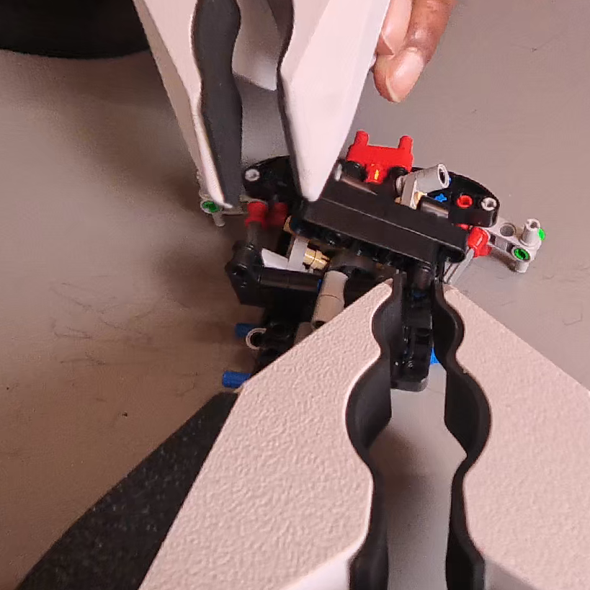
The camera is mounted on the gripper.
distance camera to the spot at pixel (4, 455): 19.3 cm
estimated depth of the spot at pixel (292, 481): 8.0 cm
the spot at pixel (148, 66) depth value: 29.6 cm
the spot at pixel (168, 468) distance to camera: 8.6 cm
measured depth of the spot at pixel (288, 456): 8.4 cm
the spot at pixel (202, 352) depth from viewpoint: 20.2 cm
Euclidean distance the spot at pixel (4, 455) to the spot at pixel (168, 468): 12.8 cm
